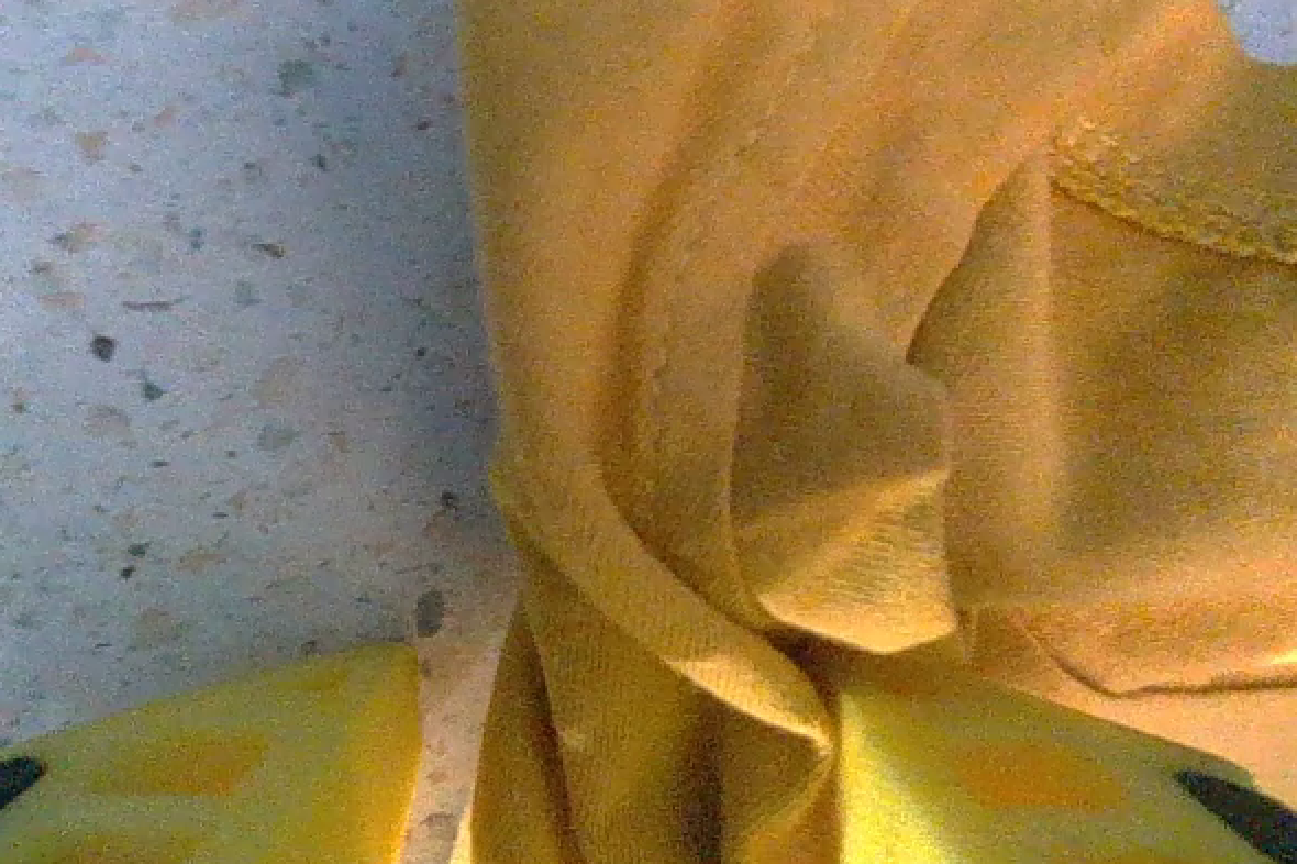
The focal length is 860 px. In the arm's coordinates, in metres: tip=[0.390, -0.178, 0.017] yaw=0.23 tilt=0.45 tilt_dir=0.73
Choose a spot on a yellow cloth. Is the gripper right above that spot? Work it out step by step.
Yellow cloth: at (889, 187)
Spot straight below the gripper: (605, 678)
Offset right in the image: about 0.031 m
Offset up in the image: about 0.051 m
Image right, in the arm's axes = (cos(yaw), sin(yaw)) = (cos(0.23), sin(0.23)) = (0.974, 0.228)
Image up, in the arm's axes = (-sin(yaw), cos(yaw)) = (-0.228, 0.974)
Move = offset right * image right + offset up * image up = 0.031 * (0.974, 0.228) + 0.051 * (-0.228, 0.974) = (0.019, 0.057) m
Target = tip + move = (0.390, -0.178) + (0.019, 0.057) = (0.409, -0.121) m
Length of the move = sqrt(0.019^2 + 0.057^2) = 0.060 m
Lined up (within 0.02 m)? 0.060 >= 0.02, so no
